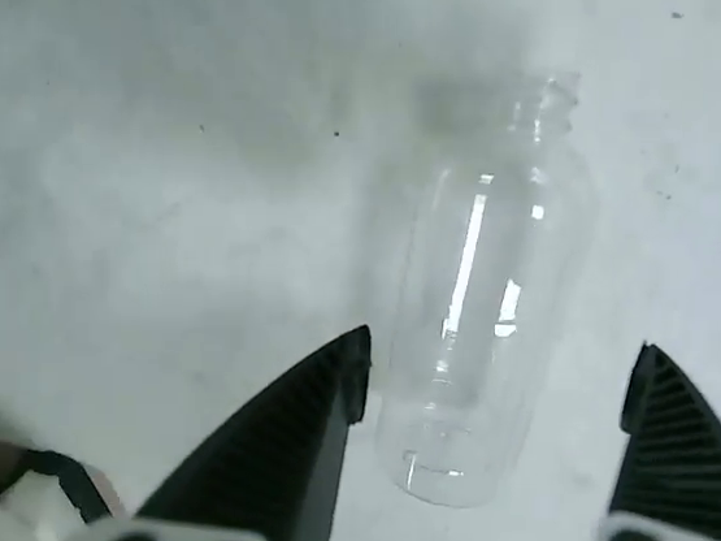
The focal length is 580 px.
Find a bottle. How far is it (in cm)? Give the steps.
Pixel: (503, 229)
Opposite edges: (404, 276), (564, 297)
Size in the image = sqrt((564 - 404)**2 + (297 - 276)**2) = 161 px
Actual size ~ 4.7 cm
Distance from the camera = focal length * actual size / size in the image = 580 * 4.7 / 161 = 16.9 cm
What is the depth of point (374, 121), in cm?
15.2
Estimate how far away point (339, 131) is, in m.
0.153
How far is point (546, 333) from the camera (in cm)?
17.6
